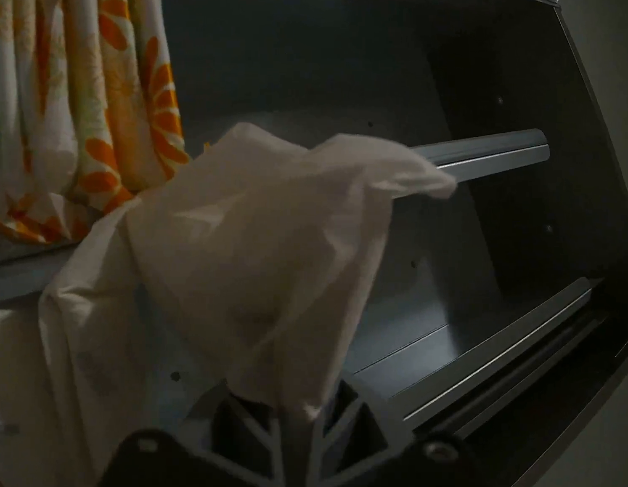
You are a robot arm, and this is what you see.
Is the spot at pixel (279, 134) at a shallower depth than the spot at pixel (56, 283)? Write 1 for yes and 0 for no.
0
Is the spot at pixel (452, 147) at a shallower depth than the spot at pixel (407, 53)? Write 1 for yes and 0 for no.
1
Is the spot at pixel (489, 373) at a shallower depth than the spot at pixel (165, 76)? Write 1 for yes and 0 for no.
0
Estimate how far from the lens the spot at pixel (395, 216) is. Roughly is fine. Tell me briefly.
About 0.32 metres.
Could you tell me how far apart the spot at pixel (56, 283) and the spot at pixel (407, 53) really are? Roughly is fine. Tell me briefly.
Around 0.35 metres, point to point.
Q: distance between the spot at pixel (165, 76) and the spot at pixel (279, 134)? Roughly is fine. Tell me briefly.
Around 0.15 metres.
